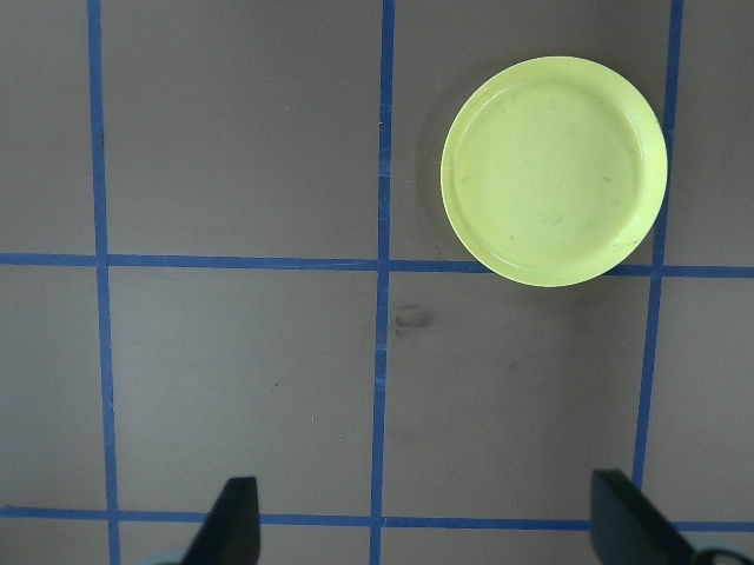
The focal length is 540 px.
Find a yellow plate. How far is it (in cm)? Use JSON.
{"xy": [554, 175], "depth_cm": 46.0}
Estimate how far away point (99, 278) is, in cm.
47.6
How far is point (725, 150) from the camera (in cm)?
46.0
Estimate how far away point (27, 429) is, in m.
0.496
